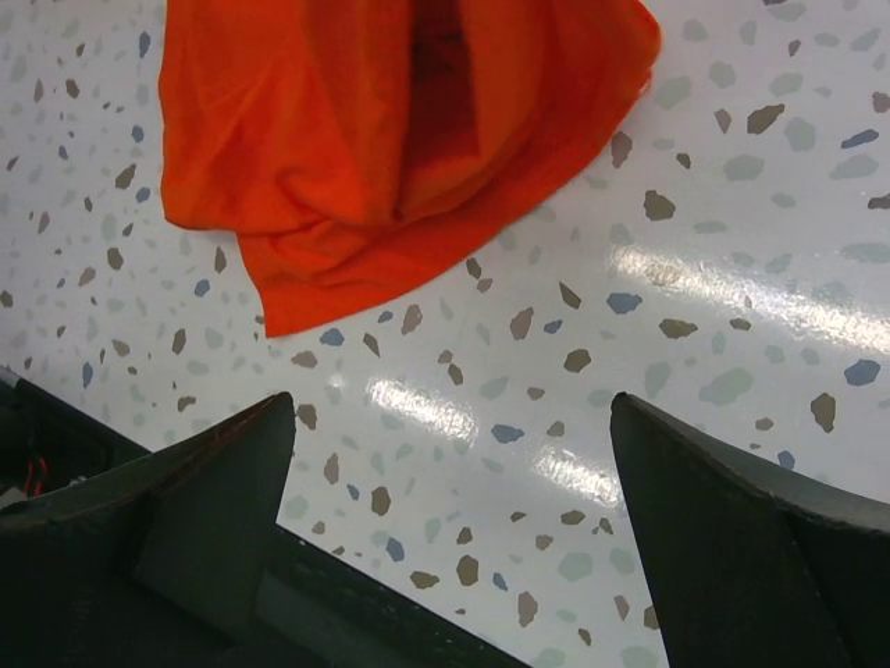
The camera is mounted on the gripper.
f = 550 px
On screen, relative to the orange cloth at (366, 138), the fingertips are lower.
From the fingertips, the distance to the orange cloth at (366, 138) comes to 162 millimetres.
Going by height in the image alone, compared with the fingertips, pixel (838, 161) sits higher.
